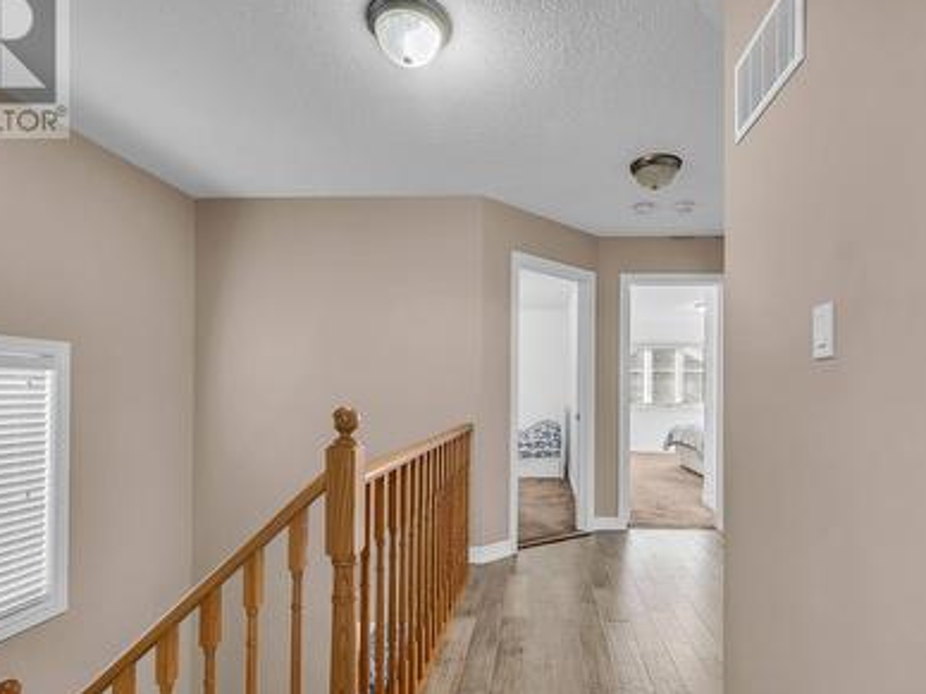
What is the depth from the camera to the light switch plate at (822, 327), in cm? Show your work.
Edges: (823, 302), (822, 359)
Physical size parallel to the image plane ~ 11.6 cm
Apparent size = sqrt((823 - 822)**2 + (359 - 302)**2) = 57 px
Focal length ~ 560 px
Distance = focal length * physical size / apparent size = 560 * 11.6 / 57 = 114.0 cm
